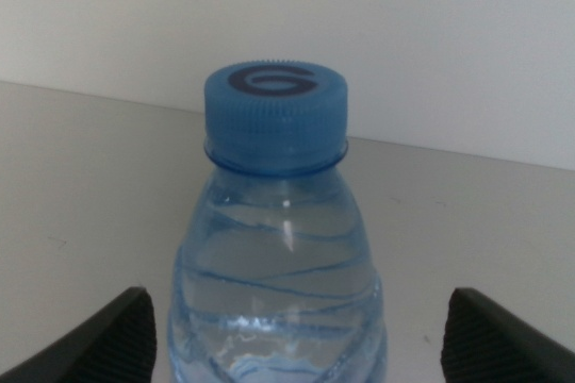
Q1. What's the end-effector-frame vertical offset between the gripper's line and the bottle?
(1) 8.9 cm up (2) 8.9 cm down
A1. 2

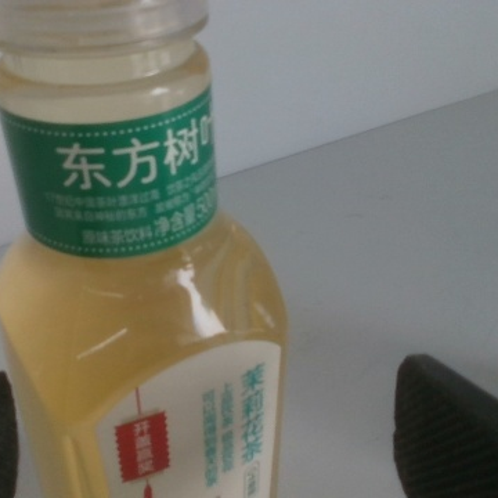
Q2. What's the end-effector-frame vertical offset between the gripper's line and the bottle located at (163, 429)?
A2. 1.3 cm down.

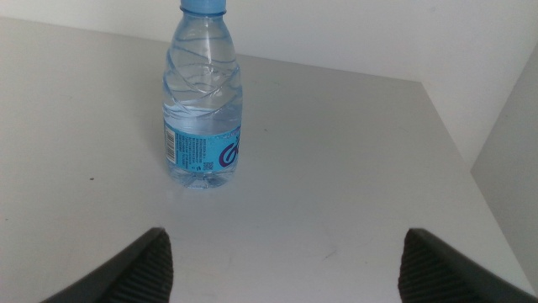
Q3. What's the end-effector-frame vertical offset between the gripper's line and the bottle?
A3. 1.7 cm up.

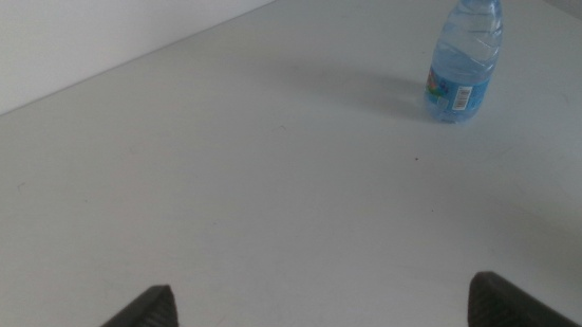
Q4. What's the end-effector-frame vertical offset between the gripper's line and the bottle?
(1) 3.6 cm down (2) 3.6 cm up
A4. 2

